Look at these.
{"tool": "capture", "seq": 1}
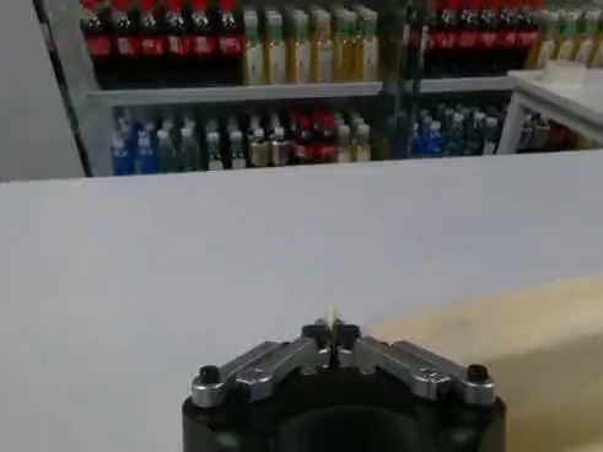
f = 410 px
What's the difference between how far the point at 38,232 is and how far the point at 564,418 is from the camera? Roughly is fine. 7 inches
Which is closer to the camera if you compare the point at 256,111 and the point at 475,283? the point at 475,283
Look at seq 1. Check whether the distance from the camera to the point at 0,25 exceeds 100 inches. nope
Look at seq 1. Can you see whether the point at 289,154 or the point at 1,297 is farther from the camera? the point at 289,154
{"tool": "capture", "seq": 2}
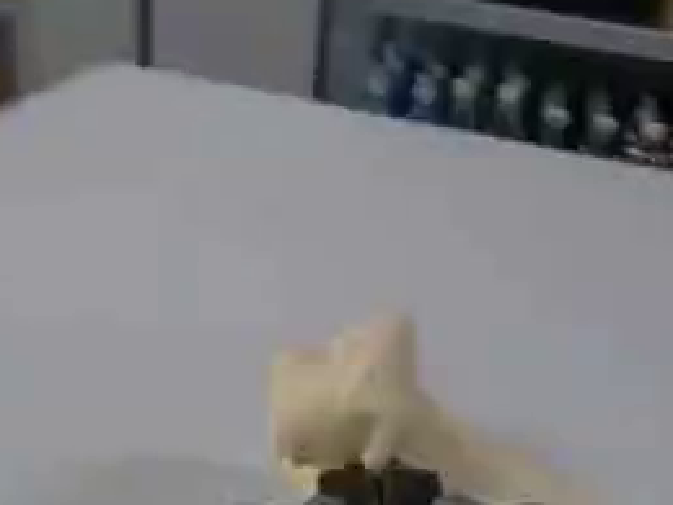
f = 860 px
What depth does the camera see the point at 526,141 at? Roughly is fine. 54 inches
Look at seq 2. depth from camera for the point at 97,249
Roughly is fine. 17 inches
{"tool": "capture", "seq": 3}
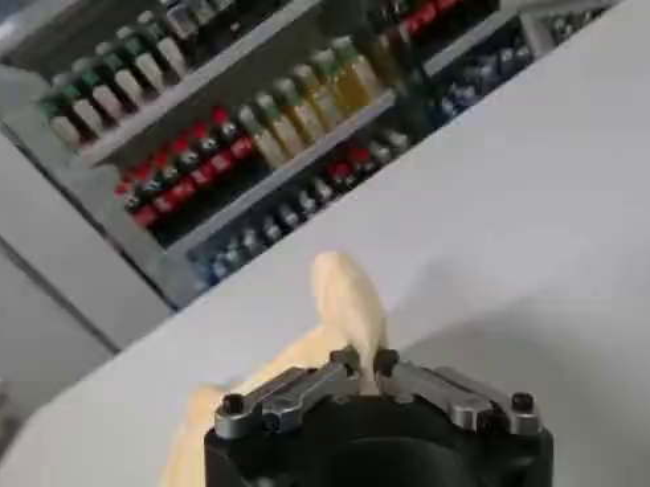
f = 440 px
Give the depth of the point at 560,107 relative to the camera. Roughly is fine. 19 inches
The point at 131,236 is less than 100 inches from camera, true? yep
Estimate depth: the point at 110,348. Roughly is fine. 80 inches
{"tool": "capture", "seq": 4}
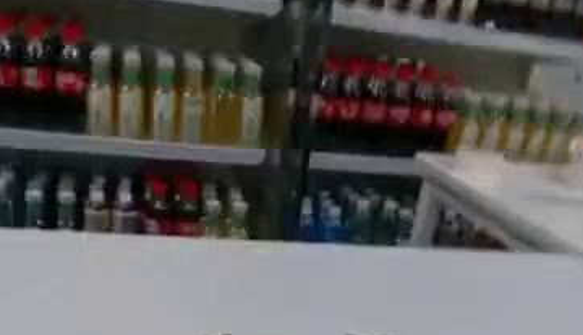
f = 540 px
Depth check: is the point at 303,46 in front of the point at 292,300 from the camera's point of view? nope
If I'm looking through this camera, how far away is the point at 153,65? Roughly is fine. 50 inches
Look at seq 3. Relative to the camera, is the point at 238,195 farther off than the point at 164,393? yep
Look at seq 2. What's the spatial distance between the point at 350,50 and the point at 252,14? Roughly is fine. 21 inches
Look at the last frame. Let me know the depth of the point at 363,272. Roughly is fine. 22 inches
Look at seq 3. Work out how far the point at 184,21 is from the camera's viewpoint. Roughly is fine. 48 inches
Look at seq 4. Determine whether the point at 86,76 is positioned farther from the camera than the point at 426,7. nope
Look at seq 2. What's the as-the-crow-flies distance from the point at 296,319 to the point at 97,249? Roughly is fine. 4 inches
